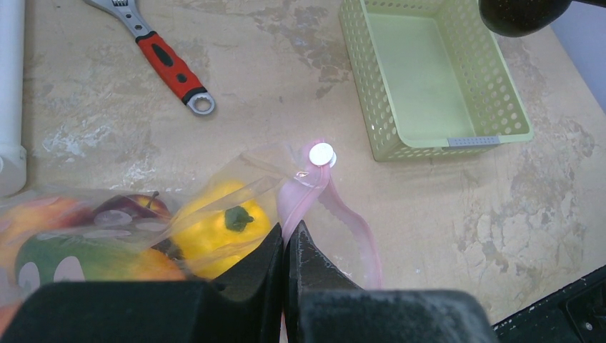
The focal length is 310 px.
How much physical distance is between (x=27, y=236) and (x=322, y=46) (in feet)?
1.37

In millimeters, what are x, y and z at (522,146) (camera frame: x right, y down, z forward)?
(362, -47, 513)

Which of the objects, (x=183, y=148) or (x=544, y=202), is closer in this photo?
(x=183, y=148)

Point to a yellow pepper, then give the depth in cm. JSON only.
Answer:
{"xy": [218, 229], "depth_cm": 22.8}

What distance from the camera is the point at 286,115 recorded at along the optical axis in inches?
16.53

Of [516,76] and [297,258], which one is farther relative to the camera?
[516,76]

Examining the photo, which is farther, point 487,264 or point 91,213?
point 487,264

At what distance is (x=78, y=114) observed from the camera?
1.154ft

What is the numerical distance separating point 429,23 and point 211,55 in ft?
1.27

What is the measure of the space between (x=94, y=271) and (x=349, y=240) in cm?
26.9

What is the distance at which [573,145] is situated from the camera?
54.6 centimetres

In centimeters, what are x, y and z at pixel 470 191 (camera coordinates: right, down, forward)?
(24.3, 2.5, 45.6)

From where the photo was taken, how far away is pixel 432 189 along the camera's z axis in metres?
0.44

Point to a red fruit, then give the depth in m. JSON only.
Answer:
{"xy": [128, 207], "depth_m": 0.262}

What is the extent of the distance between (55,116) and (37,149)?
43 mm

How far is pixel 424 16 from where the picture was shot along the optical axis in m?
0.55

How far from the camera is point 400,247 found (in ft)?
1.31

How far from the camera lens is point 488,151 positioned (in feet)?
1.61

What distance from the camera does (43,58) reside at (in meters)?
0.36
